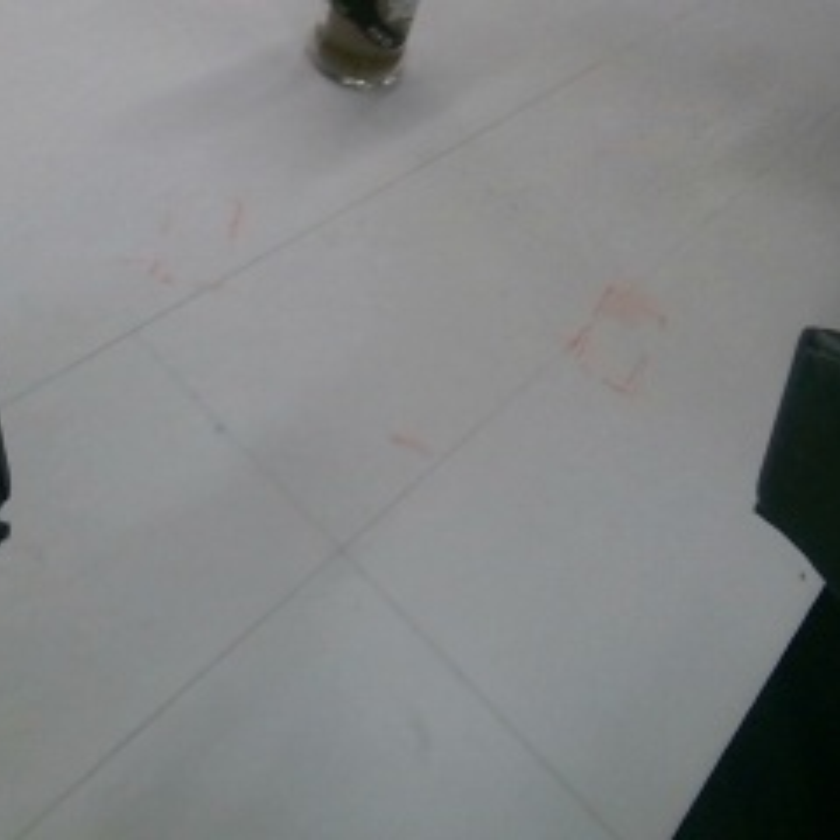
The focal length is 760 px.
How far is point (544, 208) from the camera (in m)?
0.301
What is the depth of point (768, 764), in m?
0.202
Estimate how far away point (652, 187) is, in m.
0.324
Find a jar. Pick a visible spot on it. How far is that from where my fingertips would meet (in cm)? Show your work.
Where the fingertips would meet: pixel (369, 387), depth ≈ 10.8 cm
Jar: pixel (365, 40), depth ≈ 29.8 cm
Forward = object depth − fingertip depth = 29.8 − 10.8 = 19.0 cm
Right of the fingertips ≈ 0.7 cm
Down from the fingertips ≈ -14.5 cm
Total distance = √(forward² + right² + down²) = √(19.0² + 0.7² + (-14.5)²) = 23.9 cm
